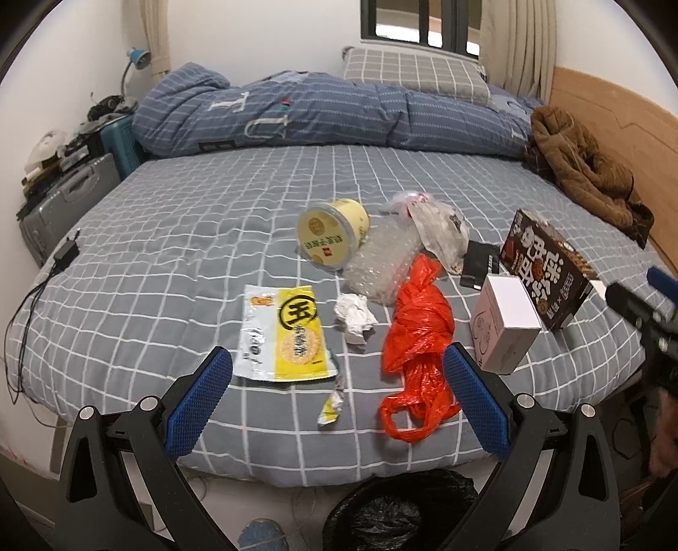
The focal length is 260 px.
Say whether the torn wrapper scrap near (333, 407) is located less than 300 millimetres from the camera that shot this.
A: No
B: Yes
-> B
From the camera's point of view, is the red plastic bag near (418, 348) or the yellow snack wrapper near (284, 335) farther away?
A: the red plastic bag
B: the yellow snack wrapper
-> B
Camera-to-yellow tub near (333, 235) range?
A: 168 millimetres
B: 304 millimetres
-> B
Give the depth of the grey checked bed near (170, 237) relative to the camera.
A: 544 millimetres
B: 385 millimetres
-> B
Along the viewing direction, how far away is the white box near (507, 322)?
A: 173 millimetres
B: 98 millimetres
C: 304 millimetres
-> A
